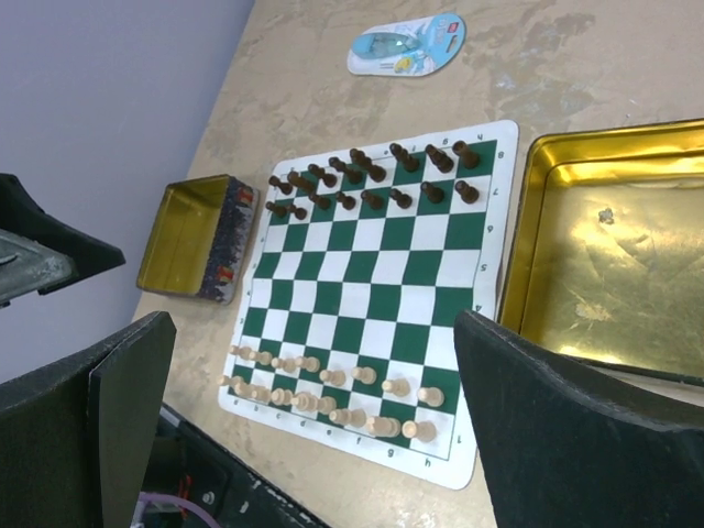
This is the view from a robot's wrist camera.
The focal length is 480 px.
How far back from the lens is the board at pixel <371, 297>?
Depth: 496 millimetres.
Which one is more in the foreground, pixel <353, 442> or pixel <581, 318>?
Pixel <581, 318> is in front.
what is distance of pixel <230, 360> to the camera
That's 598 millimetres.
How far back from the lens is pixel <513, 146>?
The camera is 454 millimetres from pixel <513, 146>.
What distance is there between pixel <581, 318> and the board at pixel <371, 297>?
That's roughly 198 millimetres.
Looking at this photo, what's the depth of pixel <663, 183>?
Estimated at 369 millimetres.
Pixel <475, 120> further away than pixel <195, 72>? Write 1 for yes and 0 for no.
0
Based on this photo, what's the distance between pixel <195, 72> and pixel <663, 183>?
Somewhere around 741 millimetres.
